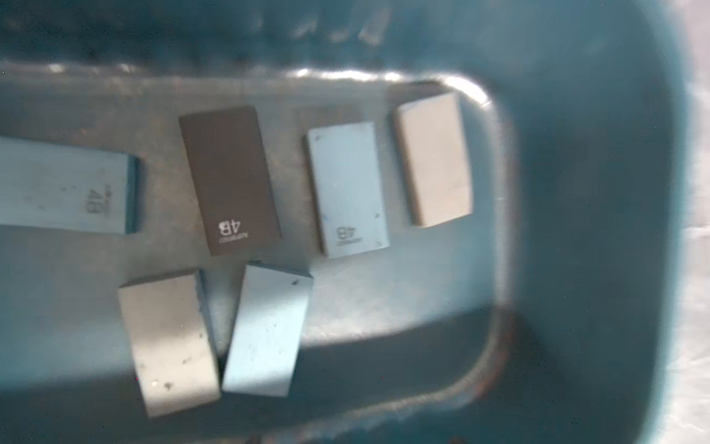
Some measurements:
Order the spot at pixel (x=505, y=386) and the spot at pixel (x=690, y=28) by distance to the camera: which is closest?
Answer: The spot at pixel (x=505, y=386) is the nearer one.
How far back from the lens is the spot at pixel (x=116, y=241)?
Answer: The depth is 12.3 centimetres.
Compute the depth of the spot at pixel (x=148, y=154) in camera coordinates.
Answer: It's roughly 12.3 centimetres from the lens.
For this image, determine the depth of the spot at pixel (x=235, y=251).
Answer: Roughly 12.4 centimetres from the viewpoint.
Find the distance between the spot at pixel (x=38, y=318) and the camera.
Answer: Close to 11.8 centimetres.
